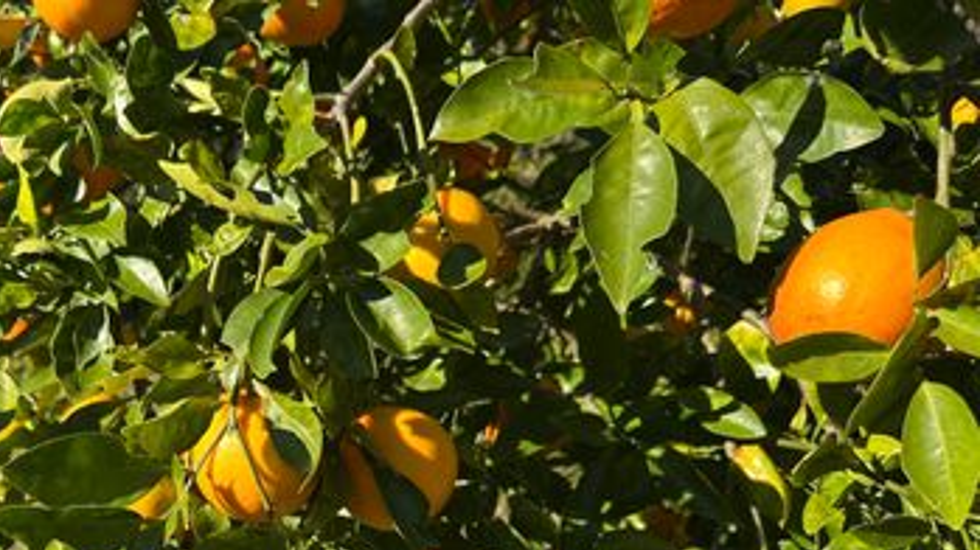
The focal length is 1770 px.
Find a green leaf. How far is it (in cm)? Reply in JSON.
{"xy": [630, 209], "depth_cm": 80.9}
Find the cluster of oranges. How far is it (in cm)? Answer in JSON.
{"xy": [287, 478], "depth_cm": 91.1}
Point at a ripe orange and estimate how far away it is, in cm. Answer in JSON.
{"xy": [852, 279], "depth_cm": 91.7}
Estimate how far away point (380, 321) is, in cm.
91.1
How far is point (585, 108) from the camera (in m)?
0.845
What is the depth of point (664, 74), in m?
0.834
